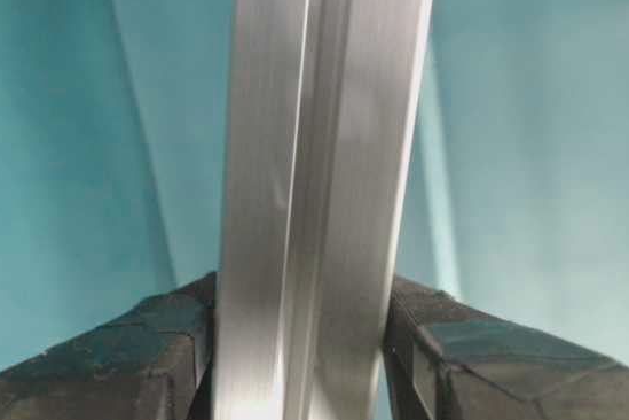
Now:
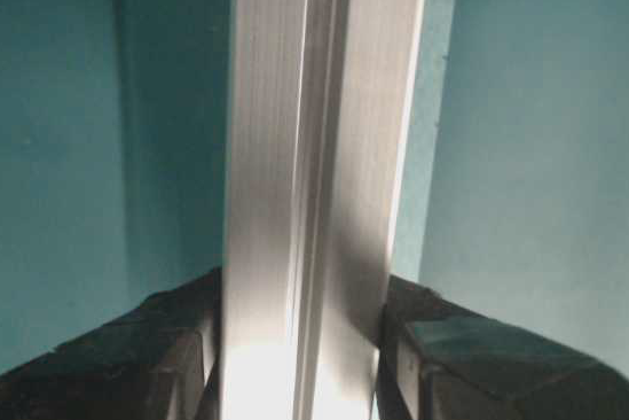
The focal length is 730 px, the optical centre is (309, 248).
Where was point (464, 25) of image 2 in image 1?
[444, 72]
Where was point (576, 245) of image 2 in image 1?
[526, 164]
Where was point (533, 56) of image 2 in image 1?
[479, 79]
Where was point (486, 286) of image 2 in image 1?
[486, 194]
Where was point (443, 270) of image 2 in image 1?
[463, 190]
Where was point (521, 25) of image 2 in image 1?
[470, 67]
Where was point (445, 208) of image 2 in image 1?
[456, 159]
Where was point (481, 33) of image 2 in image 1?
[453, 74]
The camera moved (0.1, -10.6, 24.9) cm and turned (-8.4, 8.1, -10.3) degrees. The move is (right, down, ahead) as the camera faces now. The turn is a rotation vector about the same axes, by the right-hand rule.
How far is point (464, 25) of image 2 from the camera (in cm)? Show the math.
Match in image 1: (444, 72)
Lens distortion: small
Corrected for the turn = (444, 72) rotated by (8.4, -8.1, 10.3) degrees = (383, -22)
Shift in x = 383 - 464 = -81 px
Pixels from centre = 383 - 309 = 74 px
Depth = (focal length · move right - pixels from centre · move ahead) / shift = (730 · 0.1 - 74 · 24.9) / (-81) = (73 - 1842.6) / (-81) = -1769.6 / (-81) = 21.8 cm
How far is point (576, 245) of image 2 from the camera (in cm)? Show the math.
Match in image 1: (526, 164)
Lens distortion: small
Corrected for the turn = (526, 164) rotated by (8.4, -8.1, 10.3) degrees = (442, 89)
Shift in y = 89 - 245 = -156 px
Pixels from centre = 89 - 248 = -159 px
Depth = (focal length · move down - pixels from centre · move ahead) / shift = (730 · (-10.6) - (-159) · 24.9) / (-156) = (-7738 - (-3959.1)) / (-156) = -3778.9 / (-156) = 24.2 cm
